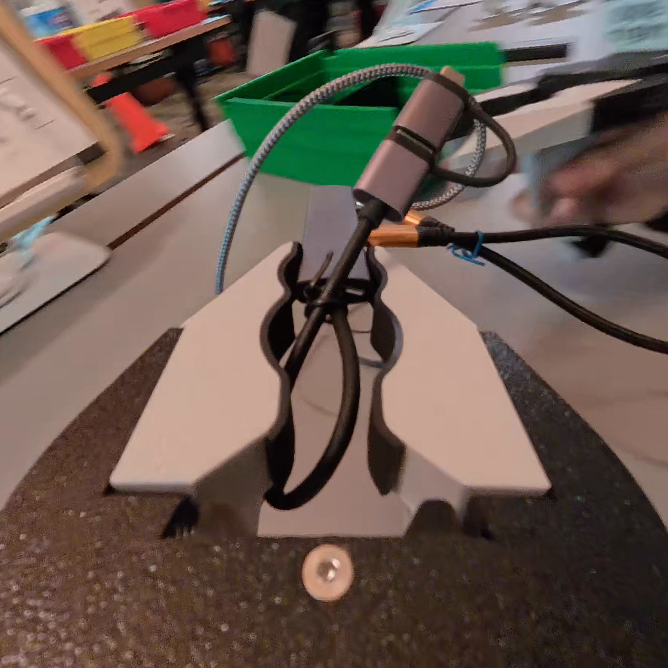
1. Determine whether the surface at x=188, y=84 is positioned at a distance of less than 90cm from the camera.
no
2. Tell me which of the surface at x=293, y=42 and the surface at x=102, y=88 sits nearer to the lens.
surface at x=102, y=88
3. What's the depth of the surface at x=428, y=169 in this frame? Answer in cm.
11.3
4. What depth would a depth sensor at the camera report for the surface at x=498, y=321? Answer in cm.
28.8
5. Between the surface at x=498, y=321 and the surface at x=102, y=88, what's the distance? Answer in cm.
198.3
6. Of the surface at x=257, y=410 and the surface at x=620, y=263, is the latter farther from the camera?
yes
7. Distance of the surface at x=257, y=410 relative to the surface at x=428, y=169? Answer in cm.
8.2
